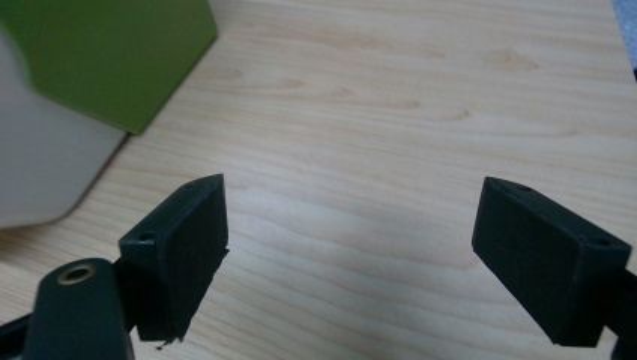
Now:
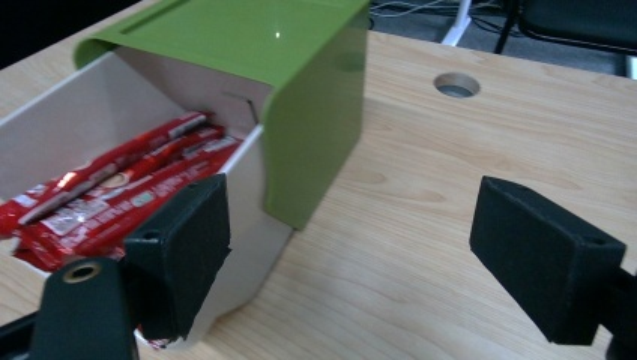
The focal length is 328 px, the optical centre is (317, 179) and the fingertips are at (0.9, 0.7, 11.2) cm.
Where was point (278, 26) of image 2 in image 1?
out of view
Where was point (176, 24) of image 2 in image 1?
out of view
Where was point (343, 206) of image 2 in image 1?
[188, 105]
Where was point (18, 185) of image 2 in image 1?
out of view
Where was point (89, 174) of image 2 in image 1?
out of view
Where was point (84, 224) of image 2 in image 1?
out of view
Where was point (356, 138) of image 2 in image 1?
[213, 38]
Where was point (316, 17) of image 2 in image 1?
out of view
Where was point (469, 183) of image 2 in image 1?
[332, 66]
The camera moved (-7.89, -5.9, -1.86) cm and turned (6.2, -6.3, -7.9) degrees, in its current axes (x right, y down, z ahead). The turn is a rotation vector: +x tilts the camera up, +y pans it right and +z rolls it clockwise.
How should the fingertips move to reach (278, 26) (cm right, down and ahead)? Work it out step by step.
In image 1: out of view, so can't triangulate
Depth ≈ 20.4 cm
Right of the camera = (x − centre x) × depth ÷ focal length = (278 − 317) × 20.4 ÷ 328 = -2.4 cm
Down from the camera = (y − centre y) × depth ÷ focal length = (26 − 179) × 20.4 ÷ 328 = -9.5 cm
From the fingertips = (right, down, depth) − fingertips = (-2.4, -9.5, 20.4) − (0.9, 0.7, 11.2) = (-3.3, -10.2, 9.2) cm
Between the fingers? no
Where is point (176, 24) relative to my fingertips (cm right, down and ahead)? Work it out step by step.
In image 1: out of view, so can't triangulate
Depth ≈ 21.4 cm
Right of the camera = (x − centre x) × depth ÷ focal length = (176 − 317) × 21.4 ÷ 328 = -9.2 cm
Down from the camera = (y − centre y) × depth ÷ focal length = (24 − 179) × 21.4 ÷ 328 = -10.1 cm
From the fingertips = (right, down, depth) − fingertips = (-9.2, -10.1, 21.4) − (0.9, 0.7, 11.2) = (-10.1, -10.8, 10.2) cm
Between the fingers? no
